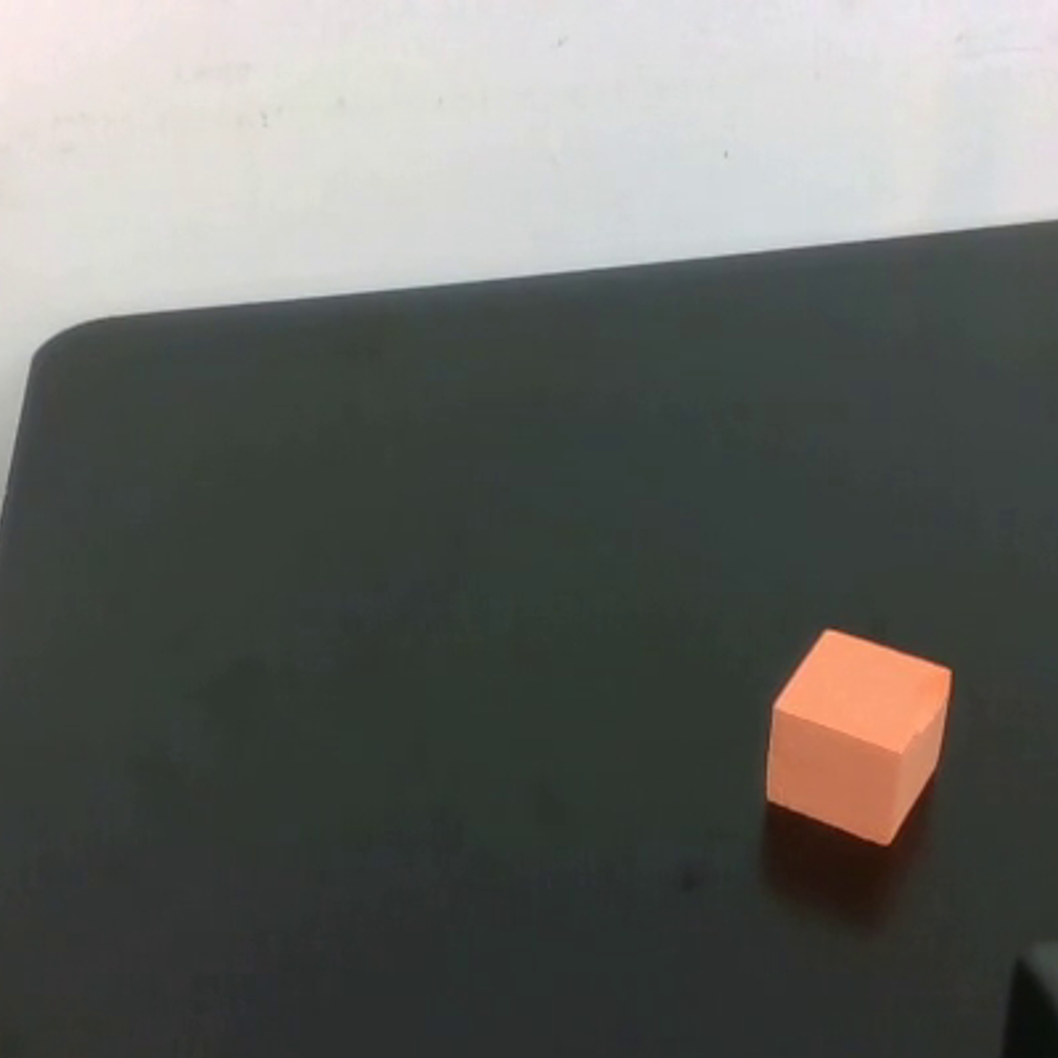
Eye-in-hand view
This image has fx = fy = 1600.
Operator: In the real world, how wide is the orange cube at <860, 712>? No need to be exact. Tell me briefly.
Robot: The true width of the orange cube at <860, 712> is 5 centimeters.
